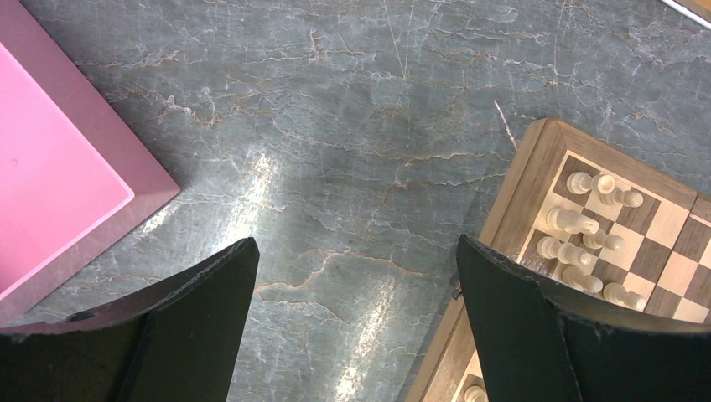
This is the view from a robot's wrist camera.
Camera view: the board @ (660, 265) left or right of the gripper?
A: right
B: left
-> A
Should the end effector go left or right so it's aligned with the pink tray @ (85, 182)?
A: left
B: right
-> A
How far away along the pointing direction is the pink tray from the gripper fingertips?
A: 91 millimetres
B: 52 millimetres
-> A
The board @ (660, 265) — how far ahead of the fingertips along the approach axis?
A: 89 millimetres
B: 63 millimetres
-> B
